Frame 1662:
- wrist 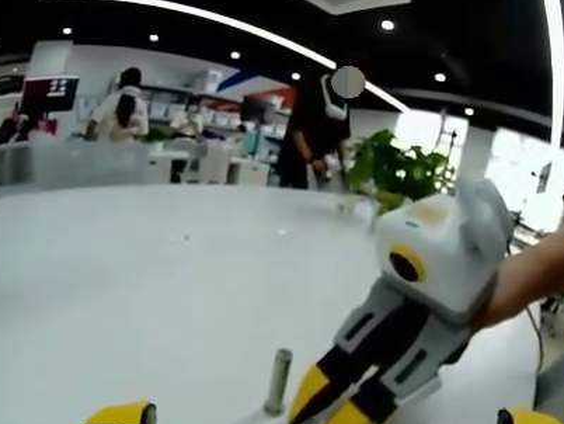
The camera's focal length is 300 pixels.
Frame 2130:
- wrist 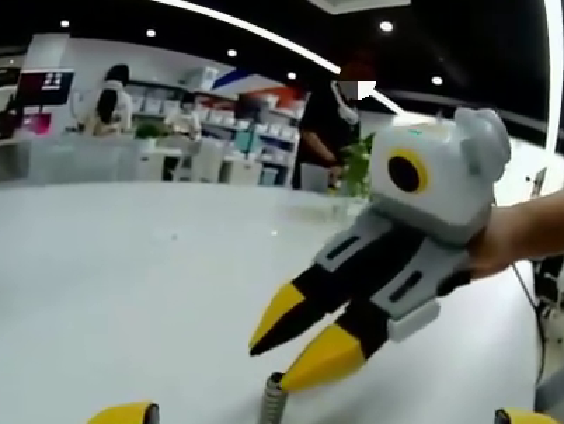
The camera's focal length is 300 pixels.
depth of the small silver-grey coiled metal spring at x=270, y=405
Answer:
15.7 cm
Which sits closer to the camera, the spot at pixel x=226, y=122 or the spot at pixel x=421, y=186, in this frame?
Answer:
the spot at pixel x=421, y=186
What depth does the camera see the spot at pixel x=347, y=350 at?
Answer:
13.7 cm
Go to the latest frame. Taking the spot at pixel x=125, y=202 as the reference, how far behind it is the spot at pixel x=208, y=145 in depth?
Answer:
210.9 cm
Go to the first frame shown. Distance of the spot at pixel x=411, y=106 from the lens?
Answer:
465.0 cm
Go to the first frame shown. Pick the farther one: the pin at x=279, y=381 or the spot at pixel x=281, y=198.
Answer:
the spot at pixel x=281, y=198
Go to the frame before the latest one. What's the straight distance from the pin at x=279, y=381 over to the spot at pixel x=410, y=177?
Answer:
79.1 cm
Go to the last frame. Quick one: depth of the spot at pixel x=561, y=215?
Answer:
16.9 cm
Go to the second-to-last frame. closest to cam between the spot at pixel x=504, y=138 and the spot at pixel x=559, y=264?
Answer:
the spot at pixel x=559, y=264
